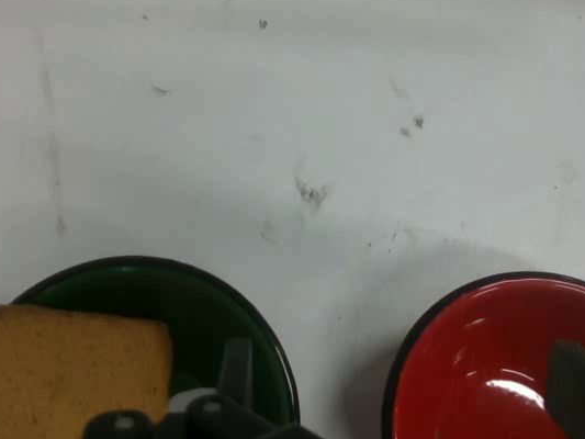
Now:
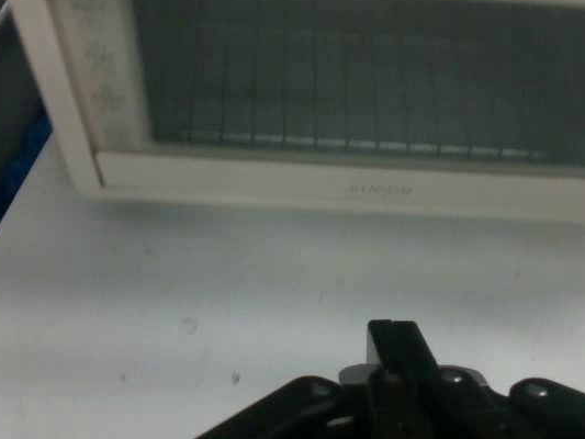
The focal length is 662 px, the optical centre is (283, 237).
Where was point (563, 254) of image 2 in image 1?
out of view
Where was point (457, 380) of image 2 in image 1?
on the gripper
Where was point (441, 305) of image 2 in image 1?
out of view
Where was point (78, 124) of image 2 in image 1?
out of view
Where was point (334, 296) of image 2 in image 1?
out of view
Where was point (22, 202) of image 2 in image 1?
out of view
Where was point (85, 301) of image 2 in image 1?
out of view
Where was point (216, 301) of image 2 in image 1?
out of view
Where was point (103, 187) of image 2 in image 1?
out of view
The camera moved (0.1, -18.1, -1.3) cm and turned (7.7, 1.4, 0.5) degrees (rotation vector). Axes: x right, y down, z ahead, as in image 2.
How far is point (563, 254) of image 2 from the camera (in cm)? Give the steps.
Same point in image 1: out of view, so can't triangulate
Estimated depth ≈ 53.4 cm
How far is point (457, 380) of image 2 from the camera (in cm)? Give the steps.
Same point in image 1: it moves with the camera, so can't triangulate
Estimated depth ≈ 13.7 cm
